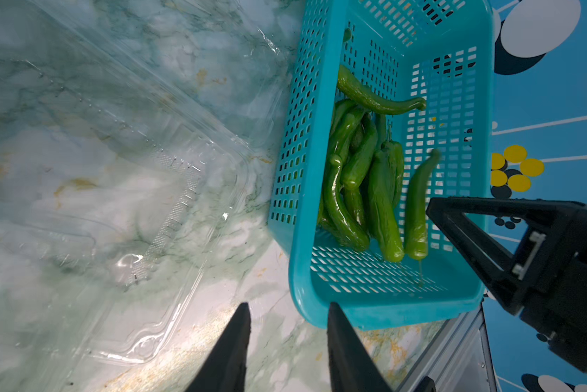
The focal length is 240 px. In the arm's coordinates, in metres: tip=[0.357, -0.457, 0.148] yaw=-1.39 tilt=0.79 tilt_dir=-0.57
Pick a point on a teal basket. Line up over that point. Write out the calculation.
Teal basket: at (419, 47)
Going straight down, the gripper lands at: (200, 257)
Error right in the image ≈ 0.305 m
Error up in the image ≈ 0.258 m
Image right, in the arm's axes = (cos(yaw), sin(yaw)) = (cos(-1.39), sin(-1.39)) = (0.180, -0.984)
Image up, in the arm's axes = (-sin(yaw), cos(yaw)) = (0.984, 0.180)
Move = error right · image right + error up · image up = 0.305 · (0.180, -0.984) + 0.258 · (0.984, 0.180) = (0.309, -0.254) m
Target = tip + move = (0.357, -0.457) + (0.309, -0.254) = (0.666, -0.711) m
Distance to move = √(0.309² + (-0.254)²) = 0.400 m
Lined up before moving (within 0.02 m)? 0.400 ≥ 0.02, so no
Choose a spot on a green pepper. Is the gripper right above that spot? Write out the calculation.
Green pepper: at (414, 208)
Going straight down, the gripper lands at: (200, 257)
Error right in the image ≈ 0.174 m
Error up in the image ≈ 0.036 m
Image right, in the arm's axes = (cos(yaw), sin(yaw)) = (cos(-1.39), sin(-1.39)) = (0.180, -0.984)
Image up, in the arm's axes = (-sin(yaw), cos(yaw)) = (0.984, 0.180)
Move = error right · image right + error up · image up = 0.174 · (0.180, -0.984) + 0.036 · (0.984, 0.180) = (0.067, -0.165) m
Target = tip + move = (0.357, -0.457) + (0.067, -0.165) = (0.424, -0.622) m
Distance to move = √(0.067² + (-0.165)²) = 0.178 m
Lined up (within 0.02 m)? 0.178 ≥ 0.02, so no
